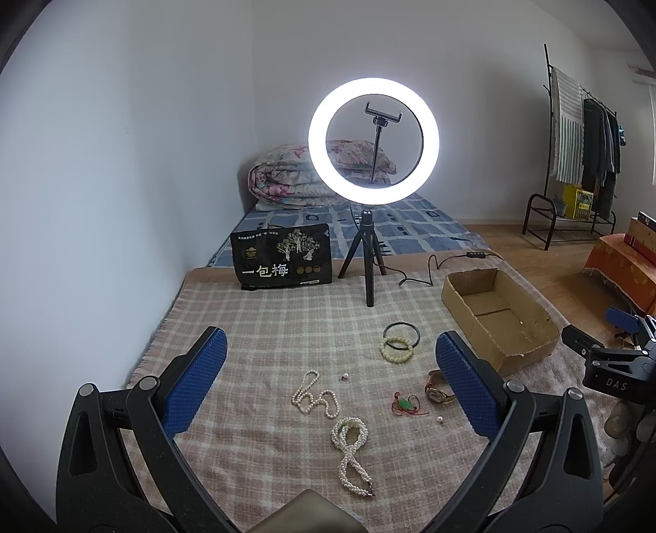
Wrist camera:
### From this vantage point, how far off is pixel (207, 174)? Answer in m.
0.803 m

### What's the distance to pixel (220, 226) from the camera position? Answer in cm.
94.8 cm

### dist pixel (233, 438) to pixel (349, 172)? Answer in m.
1.187 m

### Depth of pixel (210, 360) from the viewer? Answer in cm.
9.4 cm

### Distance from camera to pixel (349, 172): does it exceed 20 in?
yep

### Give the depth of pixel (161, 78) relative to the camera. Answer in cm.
42.3 cm

